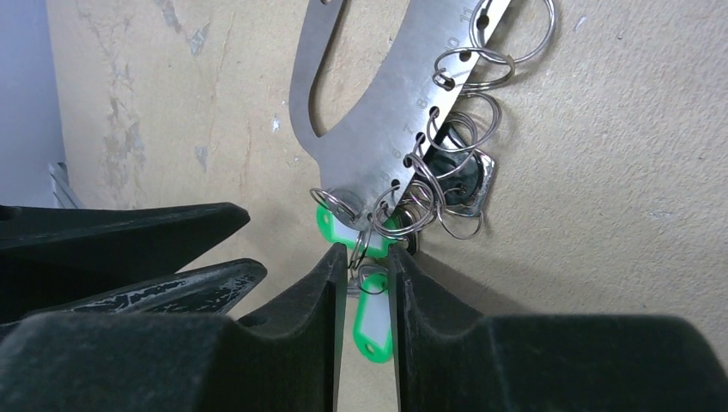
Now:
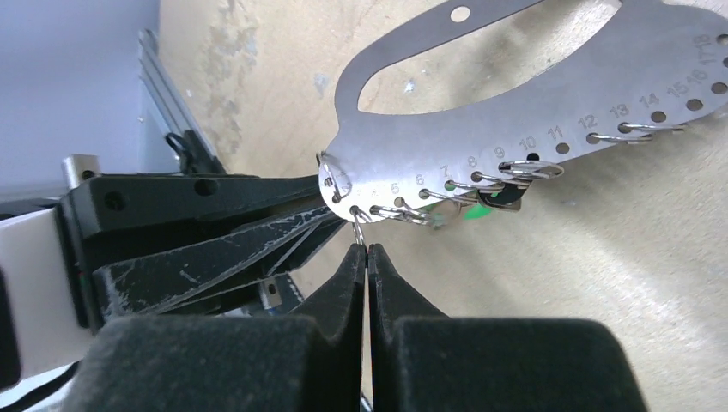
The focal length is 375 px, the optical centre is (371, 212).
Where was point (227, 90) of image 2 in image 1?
[129, 196]
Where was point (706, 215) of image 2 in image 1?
[617, 146]
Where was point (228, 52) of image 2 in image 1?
[122, 156]
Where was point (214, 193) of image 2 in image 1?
moved
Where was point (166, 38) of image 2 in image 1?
[72, 164]
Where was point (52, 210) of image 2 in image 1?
out of view
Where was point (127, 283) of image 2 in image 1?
moved
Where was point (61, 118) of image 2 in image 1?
out of view
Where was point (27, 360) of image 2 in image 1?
out of view
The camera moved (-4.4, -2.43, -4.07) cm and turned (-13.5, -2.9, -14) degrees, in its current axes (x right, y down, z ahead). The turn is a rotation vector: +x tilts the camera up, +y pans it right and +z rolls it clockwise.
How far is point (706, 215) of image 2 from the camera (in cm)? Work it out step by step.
Same point in image 1: (617, 146)
Lens distortion: small
Without the rotation = (617, 146) rotated by (13.5, 2.9, 14) degrees = (680, 118)
Parallax in y = 118 - 215 = -97 px
Pixels from centre = 118 - 212 = -94 px
Depth = (focal length * move down - pixels from centre * move ahead) / parallax = (375 * (-2.43) - (-94) * (-4.07)) / (-97) = (-911.25 - 382.58) / (-97) = -1293.83 / (-97) = 13.3 cm
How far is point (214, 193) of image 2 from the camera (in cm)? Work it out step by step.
Same point in image 1: it moved, so can't triangulate
Estimated depth ≈ 15.7 cm
